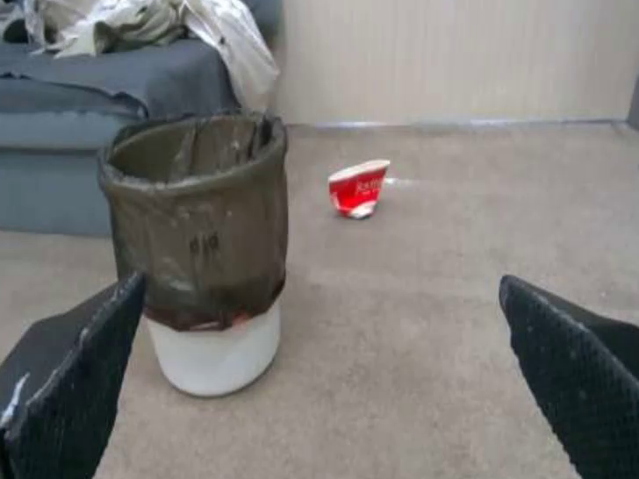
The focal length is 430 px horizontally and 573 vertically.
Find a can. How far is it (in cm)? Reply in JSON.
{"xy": [204, 258], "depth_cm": 50.3}
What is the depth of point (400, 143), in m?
1.318
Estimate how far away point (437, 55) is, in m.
1.360
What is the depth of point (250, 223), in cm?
51.8
